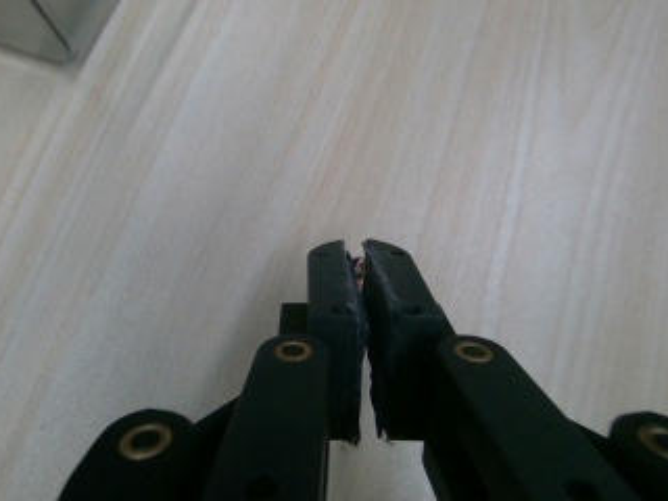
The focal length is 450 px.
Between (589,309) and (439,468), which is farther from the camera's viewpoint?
(589,309)

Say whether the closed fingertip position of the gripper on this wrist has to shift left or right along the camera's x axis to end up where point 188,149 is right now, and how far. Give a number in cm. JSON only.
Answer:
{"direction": "left", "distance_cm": 4.9}

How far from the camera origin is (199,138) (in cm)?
13.6

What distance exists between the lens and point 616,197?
5.64 inches

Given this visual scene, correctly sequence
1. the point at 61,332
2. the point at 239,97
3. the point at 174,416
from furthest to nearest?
the point at 239,97 → the point at 61,332 → the point at 174,416

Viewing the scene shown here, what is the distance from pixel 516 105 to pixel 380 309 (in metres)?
0.099

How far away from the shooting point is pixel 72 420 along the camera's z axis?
0.114 meters

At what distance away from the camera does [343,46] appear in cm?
14.8

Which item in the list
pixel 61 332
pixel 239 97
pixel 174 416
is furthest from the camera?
pixel 239 97

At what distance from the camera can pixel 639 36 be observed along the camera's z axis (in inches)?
6.30

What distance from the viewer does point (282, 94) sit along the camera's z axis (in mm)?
142

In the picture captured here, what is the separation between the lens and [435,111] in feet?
0.477

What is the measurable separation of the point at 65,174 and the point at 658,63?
0.196m

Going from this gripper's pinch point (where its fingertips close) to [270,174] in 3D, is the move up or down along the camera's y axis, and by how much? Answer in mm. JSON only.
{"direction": "up", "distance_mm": 30}

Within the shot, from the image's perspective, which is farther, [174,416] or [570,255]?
[570,255]

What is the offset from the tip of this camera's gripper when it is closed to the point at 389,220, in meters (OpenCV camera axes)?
(0.011, -0.017, 0.021)

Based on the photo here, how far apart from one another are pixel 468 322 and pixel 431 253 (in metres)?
0.022

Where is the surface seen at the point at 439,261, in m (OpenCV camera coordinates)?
(0.031, 0.003, 0.133)

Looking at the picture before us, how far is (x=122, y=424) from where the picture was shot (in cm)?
5.7

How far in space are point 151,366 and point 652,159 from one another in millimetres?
164

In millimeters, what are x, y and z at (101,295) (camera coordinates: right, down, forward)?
(-64, 12, 122)

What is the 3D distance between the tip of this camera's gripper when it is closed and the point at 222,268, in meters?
0.039

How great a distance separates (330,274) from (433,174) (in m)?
0.064

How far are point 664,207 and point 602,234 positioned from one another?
23 millimetres

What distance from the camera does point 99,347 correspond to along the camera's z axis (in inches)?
4.69

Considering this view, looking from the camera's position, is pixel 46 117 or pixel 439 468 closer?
pixel 439 468

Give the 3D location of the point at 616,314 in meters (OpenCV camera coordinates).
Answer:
(0.082, 0.018, 0.134)
